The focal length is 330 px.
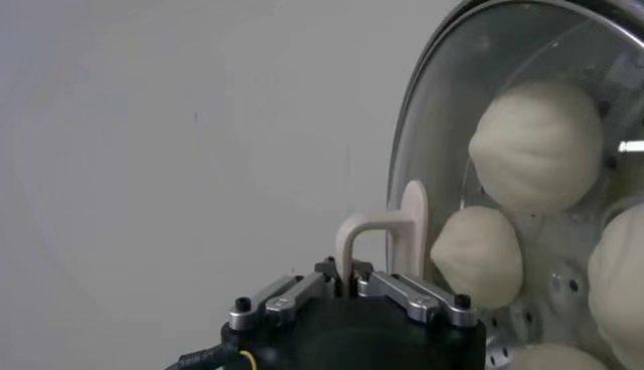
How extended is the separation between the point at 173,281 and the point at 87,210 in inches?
6.39

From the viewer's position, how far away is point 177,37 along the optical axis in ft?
1.516

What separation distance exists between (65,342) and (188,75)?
1.441 feet

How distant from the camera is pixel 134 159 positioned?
0.475 metres

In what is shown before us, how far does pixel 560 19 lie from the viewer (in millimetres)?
180

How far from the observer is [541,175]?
0.169 meters

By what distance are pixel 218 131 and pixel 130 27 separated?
187 millimetres

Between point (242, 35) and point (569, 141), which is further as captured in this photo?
point (242, 35)

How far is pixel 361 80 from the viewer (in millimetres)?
481

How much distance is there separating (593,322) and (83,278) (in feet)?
1.955

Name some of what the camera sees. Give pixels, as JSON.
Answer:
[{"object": "clear cover", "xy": [444, 121]}]

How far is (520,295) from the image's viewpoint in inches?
9.08

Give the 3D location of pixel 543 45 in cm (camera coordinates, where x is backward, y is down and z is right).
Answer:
(-19.6, -8.5, 13.1)

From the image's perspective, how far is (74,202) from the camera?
478mm

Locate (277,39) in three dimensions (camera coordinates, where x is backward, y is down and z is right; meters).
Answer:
(-0.469, -0.211, -0.068)

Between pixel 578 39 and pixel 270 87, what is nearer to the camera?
pixel 578 39

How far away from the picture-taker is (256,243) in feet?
1.608
